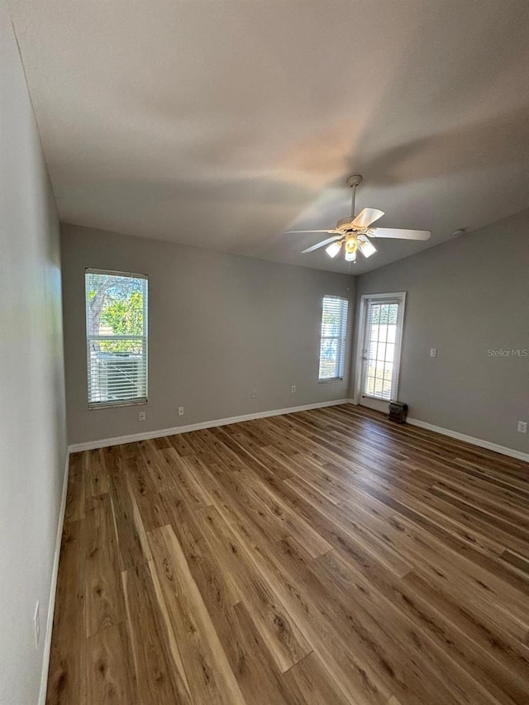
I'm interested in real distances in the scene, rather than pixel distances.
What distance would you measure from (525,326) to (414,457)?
2.09 m

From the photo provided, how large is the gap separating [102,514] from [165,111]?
9.13ft

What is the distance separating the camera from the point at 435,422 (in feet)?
14.3

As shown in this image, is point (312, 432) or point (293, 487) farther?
point (312, 432)

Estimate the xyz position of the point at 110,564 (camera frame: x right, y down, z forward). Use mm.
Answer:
(-955, 1316, 1788)

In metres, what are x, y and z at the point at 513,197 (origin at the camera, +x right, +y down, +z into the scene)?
(2.71, -1.69, 3.14)

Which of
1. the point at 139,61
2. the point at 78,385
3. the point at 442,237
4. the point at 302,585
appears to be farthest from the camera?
the point at 442,237

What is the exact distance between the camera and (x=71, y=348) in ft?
10.4

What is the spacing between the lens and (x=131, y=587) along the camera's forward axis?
1.64m

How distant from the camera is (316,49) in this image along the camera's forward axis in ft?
4.41

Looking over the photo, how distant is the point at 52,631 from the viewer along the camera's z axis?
1.39 meters

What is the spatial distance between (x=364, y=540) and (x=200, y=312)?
10.2ft

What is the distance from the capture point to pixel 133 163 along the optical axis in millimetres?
2070

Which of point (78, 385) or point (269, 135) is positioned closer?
point (269, 135)

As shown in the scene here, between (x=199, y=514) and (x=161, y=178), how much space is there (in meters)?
2.68

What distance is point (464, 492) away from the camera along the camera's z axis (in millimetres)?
2730

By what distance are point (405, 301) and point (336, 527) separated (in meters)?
3.79

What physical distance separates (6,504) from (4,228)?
80 cm

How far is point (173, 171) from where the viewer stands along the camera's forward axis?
7.22 ft

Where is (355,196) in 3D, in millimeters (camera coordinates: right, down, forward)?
(831, -1434, 2650)

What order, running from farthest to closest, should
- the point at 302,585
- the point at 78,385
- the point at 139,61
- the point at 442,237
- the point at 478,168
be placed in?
1. the point at 442,237
2. the point at 78,385
3. the point at 478,168
4. the point at 302,585
5. the point at 139,61

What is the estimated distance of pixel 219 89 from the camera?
1.50 meters

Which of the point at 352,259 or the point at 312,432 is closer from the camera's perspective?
the point at 352,259
